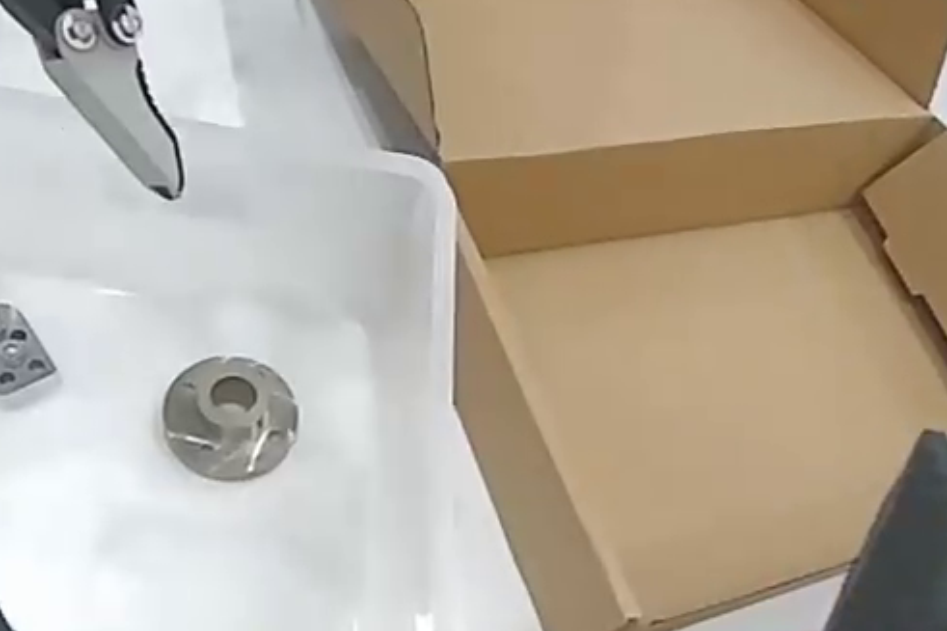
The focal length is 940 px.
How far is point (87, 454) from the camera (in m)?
0.361
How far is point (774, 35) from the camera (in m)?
0.540
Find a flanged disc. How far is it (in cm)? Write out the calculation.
Pixel: (226, 417)
Edges: (161, 419), (297, 419)
Apparent size = 297 - 161 = 136 px
True size ≈ 5.3 cm
Depth = focal length · true size / apparent size = 940 · 5.3 / 136 = 36.6 cm
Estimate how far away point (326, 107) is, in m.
0.461
